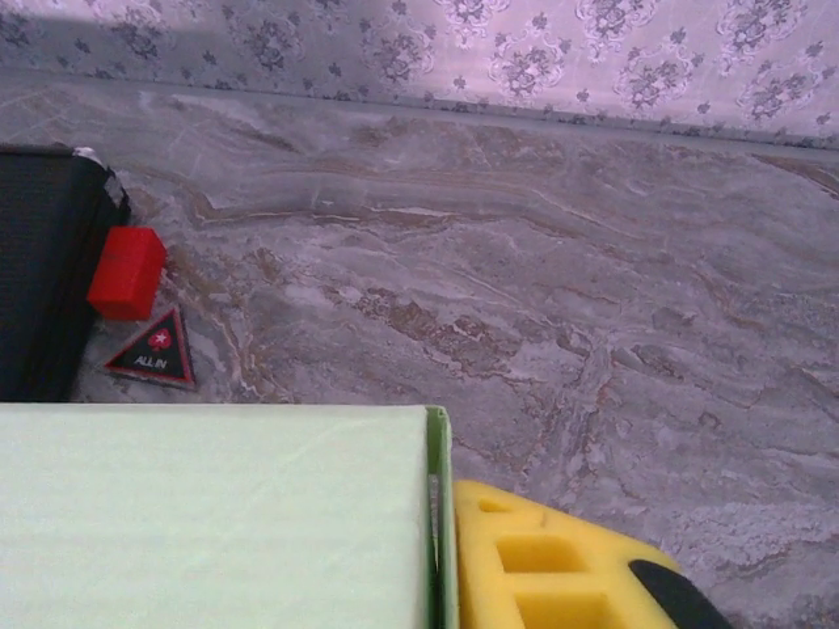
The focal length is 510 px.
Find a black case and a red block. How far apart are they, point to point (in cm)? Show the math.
Black case: at (62, 199), depth ≈ 32.4 cm
Red block: at (123, 287), depth ≈ 33.8 cm
Gap in the image plane ≈ 6.4 cm
Depth gap = 33.8 - 32.4 = 1.4 cm
Straight-line distance = √(gap in the image plane² + depth gap²) = √(6.4² + 1.4²) = 6.6 cm
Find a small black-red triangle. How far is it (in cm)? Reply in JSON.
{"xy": [155, 354], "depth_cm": 34.0}
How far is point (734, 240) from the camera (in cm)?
42.6
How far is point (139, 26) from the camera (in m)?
0.443
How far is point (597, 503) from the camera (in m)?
0.320
